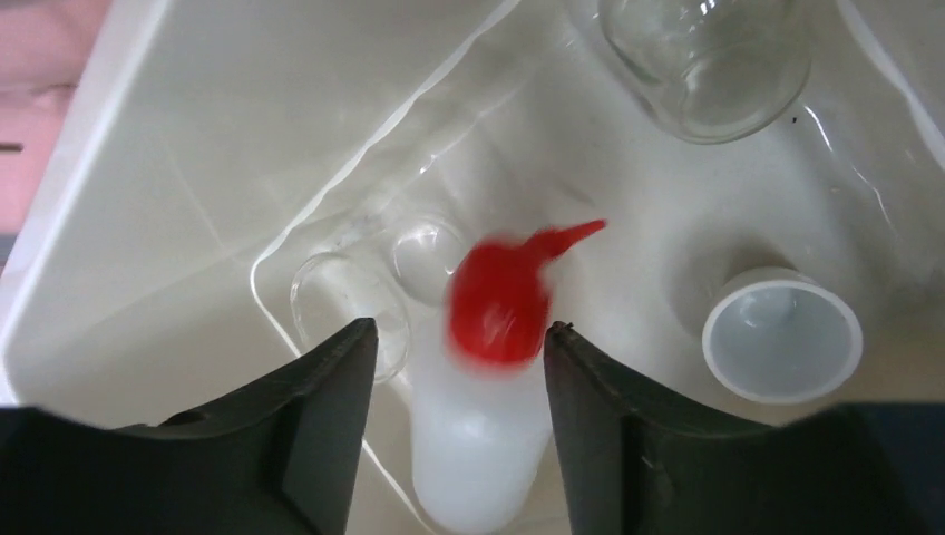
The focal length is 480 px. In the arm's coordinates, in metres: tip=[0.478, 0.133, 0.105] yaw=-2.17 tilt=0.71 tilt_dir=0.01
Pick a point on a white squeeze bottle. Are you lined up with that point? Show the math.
White squeeze bottle: at (464, 356)
Spot straight below the gripper: (456, 332)
Offset right in the picture ≈ 0.003 m
Offset up in the picture ≈ -0.006 m
Picture right, in the arm's axes = (cos(yaw), sin(yaw)) = (cos(-2.17), sin(-2.17)) = (-0.564, -0.826)
Picture up, in the arm's axes = (-sin(yaw), cos(yaw)) = (0.826, -0.564)
Move = offset right × picture right + offset up × picture up = 0.003 × (-0.564, -0.826) + (-0.006) × (0.826, -0.564) = (-0.007, 0.001) m
New position = tip + move = (0.478, 0.133) + (-0.007, 0.001) = (0.471, 0.134) m
Length of the move = √((-0.007)² + 0.001²) = 0.007 m
Lined up (within 0.02 m)? 0.007 < 0.02, so yes
